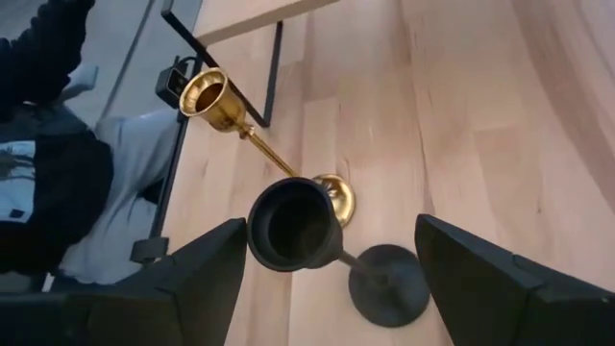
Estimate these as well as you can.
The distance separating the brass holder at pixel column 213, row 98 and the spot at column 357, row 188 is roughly 8 inches.
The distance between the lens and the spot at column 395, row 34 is 15 inches.
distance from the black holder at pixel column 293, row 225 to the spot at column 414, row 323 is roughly 8 inches
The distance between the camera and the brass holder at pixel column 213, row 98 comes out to 7 inches.
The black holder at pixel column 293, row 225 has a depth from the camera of 5 inches.
